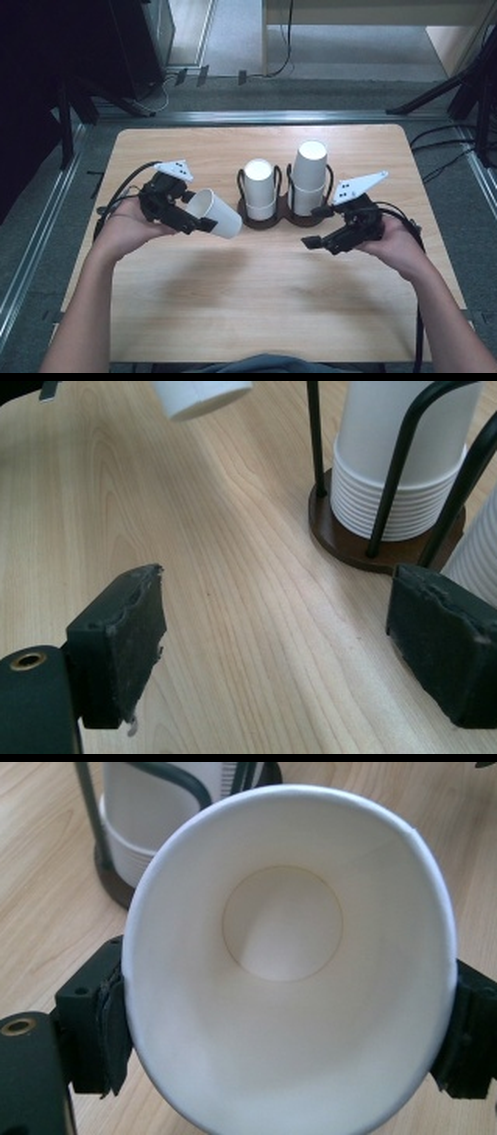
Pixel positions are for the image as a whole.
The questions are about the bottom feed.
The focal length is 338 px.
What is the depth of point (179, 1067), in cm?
8.5
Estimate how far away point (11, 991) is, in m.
0.22
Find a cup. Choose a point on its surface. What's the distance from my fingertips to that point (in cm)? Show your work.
Where the fingertips would meet: at (260, 954), depth ≈ 11.2 cm
Cup: at (289, 955), depth ≈ 13.9 cm
Ahead = object depth − fingertip depth = 13.9 − 11.2 = 2.7 cm
Right of the fingertips ≈ 1.5 cm
Down from the fingertips ≈ 0.1 cm
Distance = √(ahead² + right² + down²) = √(2.7² + 1.5² + 0.1²) = 3.1 cm
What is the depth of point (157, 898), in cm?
8.0
